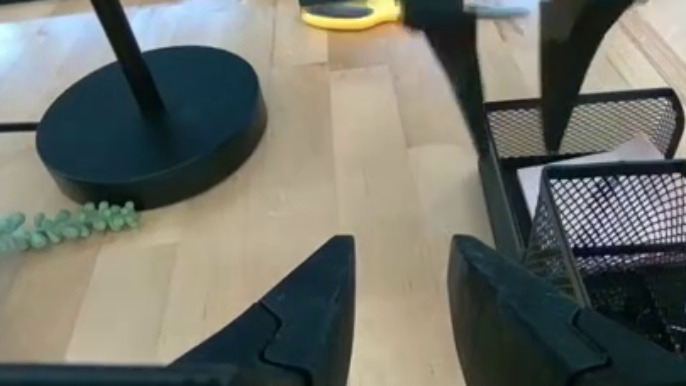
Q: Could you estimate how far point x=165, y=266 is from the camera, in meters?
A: The camera is 0.310 m from point x=165, y=266.
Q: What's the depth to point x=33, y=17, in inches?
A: Around 21.6 in.
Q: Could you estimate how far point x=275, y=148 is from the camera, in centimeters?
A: Its depth is about 37.1 cm.
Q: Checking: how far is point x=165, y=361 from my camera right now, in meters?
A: That's 0.270 m.
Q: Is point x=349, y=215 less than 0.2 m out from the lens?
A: No.
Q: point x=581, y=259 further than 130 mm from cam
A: Yes.
